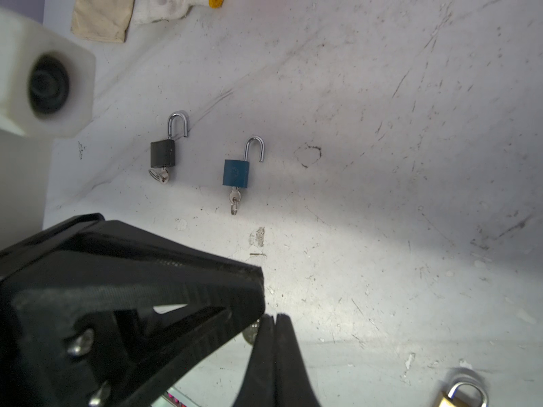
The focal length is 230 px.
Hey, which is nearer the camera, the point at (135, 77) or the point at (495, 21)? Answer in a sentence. Comparing the point at (135, 77) with the point at (495, 21), the nearer to the camera is the point at (495, 21).
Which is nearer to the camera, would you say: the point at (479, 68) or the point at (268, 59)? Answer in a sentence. From the camera's viewpoint, the closer of the point at (479, 68) and the point at (268, 59) is the point at (479, 68).
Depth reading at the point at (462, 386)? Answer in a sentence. The distance between the camera and the point at (462, 386) comes out to 6.1in.
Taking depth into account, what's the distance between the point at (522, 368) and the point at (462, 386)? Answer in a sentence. Measured point to point, the point at (522, 368) and the point at (462, 386) are 1.4in apart.
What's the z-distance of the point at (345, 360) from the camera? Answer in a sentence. Seen from the camera, the point at (345, 360) lies at a depth of 7.4in.
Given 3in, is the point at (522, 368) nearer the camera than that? Nope.
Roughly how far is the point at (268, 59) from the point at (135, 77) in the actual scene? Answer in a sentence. The point at (135, 77) lies at a distance from the point at (268, 59) of about 7.9in.
